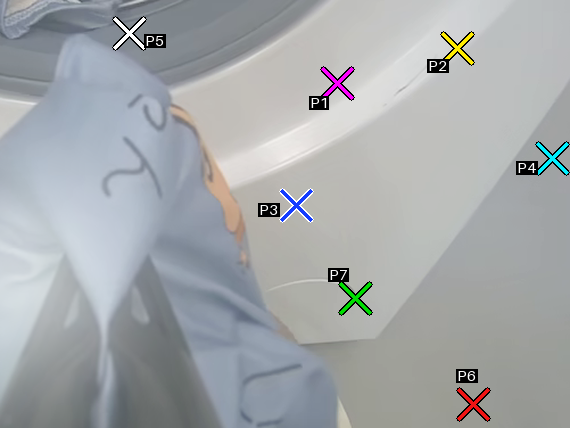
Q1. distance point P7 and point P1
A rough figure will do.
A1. 23 cm

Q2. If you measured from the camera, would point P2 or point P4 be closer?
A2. point P2

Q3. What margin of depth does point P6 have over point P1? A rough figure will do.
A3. 24 cm

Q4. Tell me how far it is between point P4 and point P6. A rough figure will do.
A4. 41 cm

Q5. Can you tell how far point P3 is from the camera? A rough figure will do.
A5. 38 cm

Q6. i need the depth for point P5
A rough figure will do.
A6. 28 cm

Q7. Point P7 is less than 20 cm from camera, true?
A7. no

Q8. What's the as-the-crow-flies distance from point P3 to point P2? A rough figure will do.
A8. 13 cm

